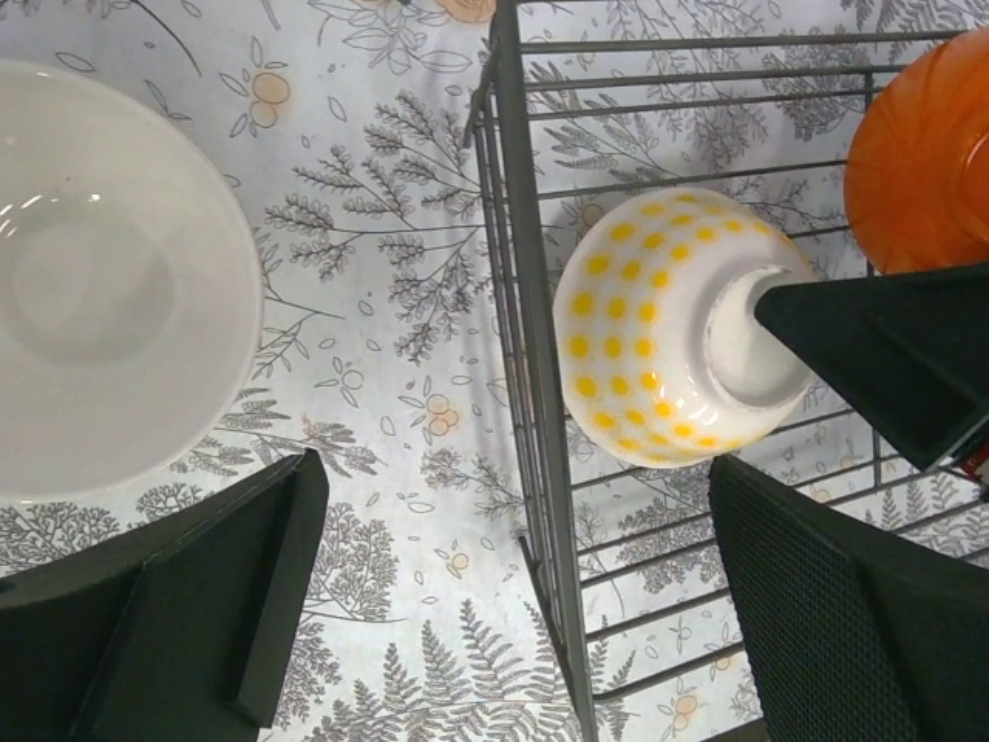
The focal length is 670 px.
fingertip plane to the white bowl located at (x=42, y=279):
9.2 cm.
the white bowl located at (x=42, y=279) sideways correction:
Left 16.6 cm.
